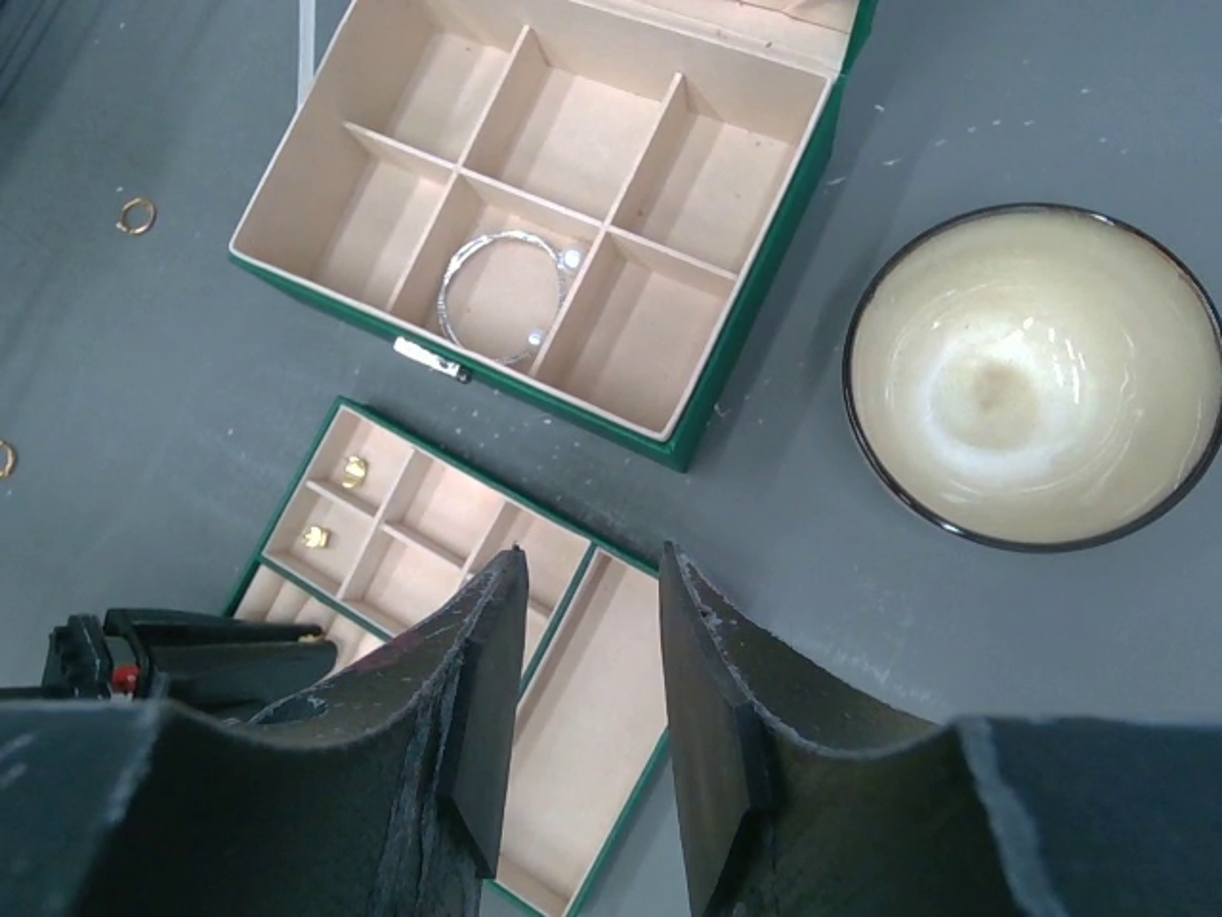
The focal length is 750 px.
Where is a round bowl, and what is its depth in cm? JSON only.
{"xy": [1033, 354], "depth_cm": 31.2}
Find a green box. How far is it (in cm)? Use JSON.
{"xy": [646, 134], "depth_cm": 37.2}
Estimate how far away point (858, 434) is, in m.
0.276
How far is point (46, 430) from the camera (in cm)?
41.9
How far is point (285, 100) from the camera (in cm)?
42.1
